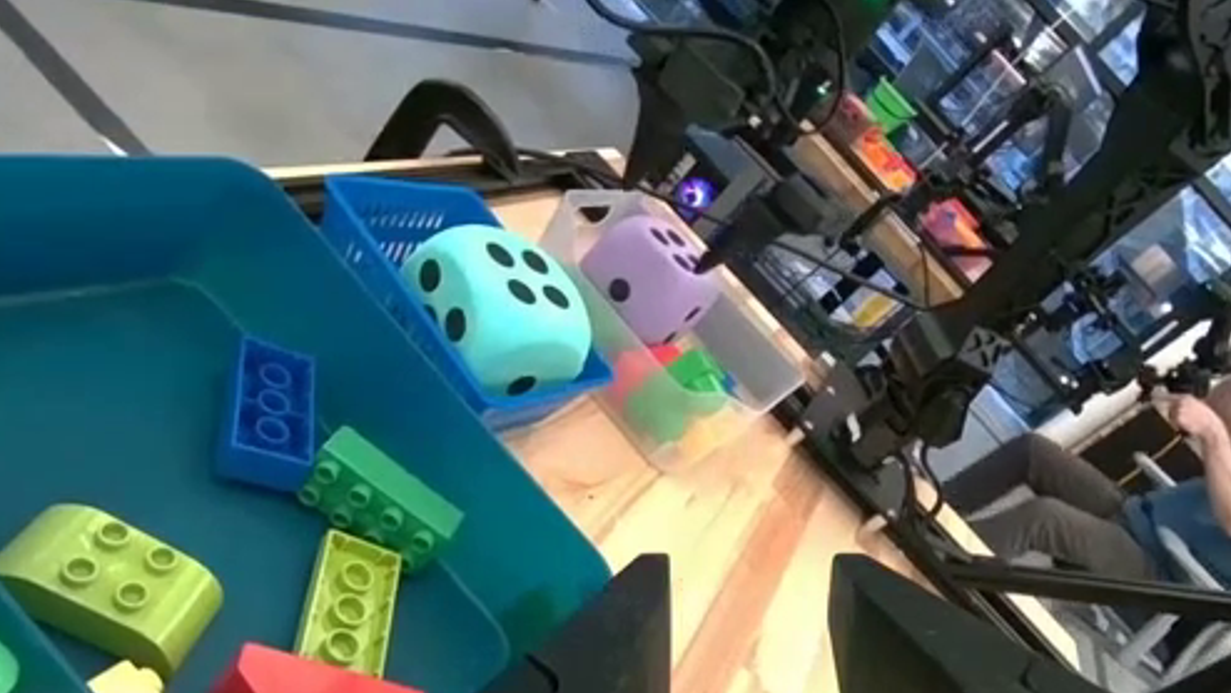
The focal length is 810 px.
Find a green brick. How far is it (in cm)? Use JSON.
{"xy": [375, 502], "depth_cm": 33.5}
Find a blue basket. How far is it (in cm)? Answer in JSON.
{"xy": [419, 213], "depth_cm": 46.3}
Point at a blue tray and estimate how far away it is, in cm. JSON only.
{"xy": [93, 267], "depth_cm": 32.7}
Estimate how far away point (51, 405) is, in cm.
29.5
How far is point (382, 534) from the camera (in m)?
0.341
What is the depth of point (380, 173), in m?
0.527
